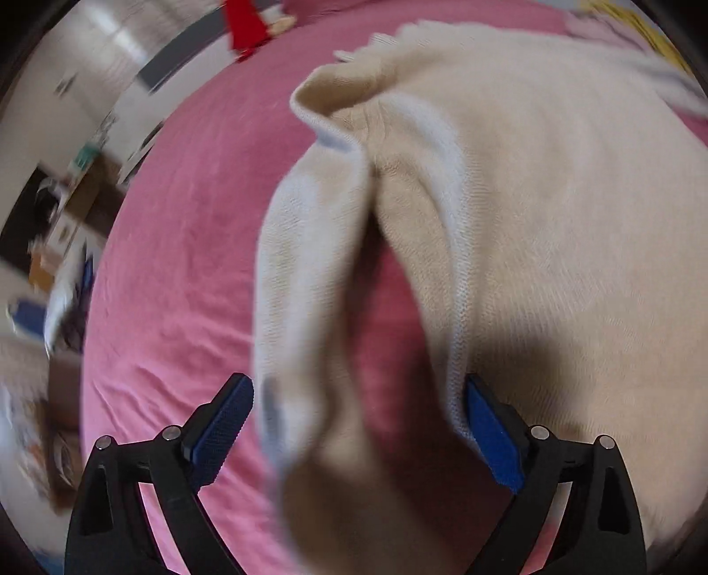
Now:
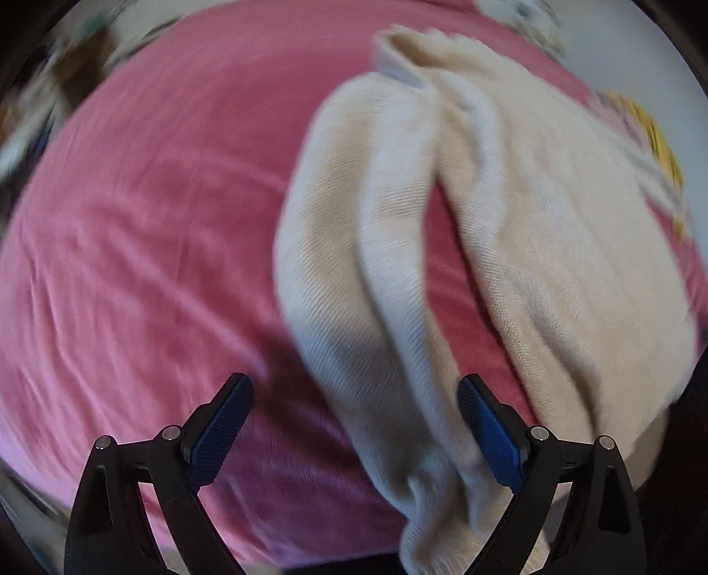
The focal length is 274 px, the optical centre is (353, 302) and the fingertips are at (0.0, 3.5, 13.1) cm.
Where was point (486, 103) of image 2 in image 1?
[439, 117]
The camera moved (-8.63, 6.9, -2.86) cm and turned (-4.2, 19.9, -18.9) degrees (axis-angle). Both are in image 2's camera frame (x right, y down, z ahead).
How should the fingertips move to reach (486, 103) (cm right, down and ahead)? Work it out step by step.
Same point in image 1: (439, 117)
Lens distortion: too large to triangulate
Estimated depth ≈ 17.1 cm
Right of the camera ≈ 11.6 cm
Down from the camera ≈ -17.3 cm
Offset = (right, down, depth) − fingertips = (11.6, -17.3, 17.1) − (0.0, 3.5, 13.1) = (11.6, -20.8, 4.0) cm
Between the fingers? no
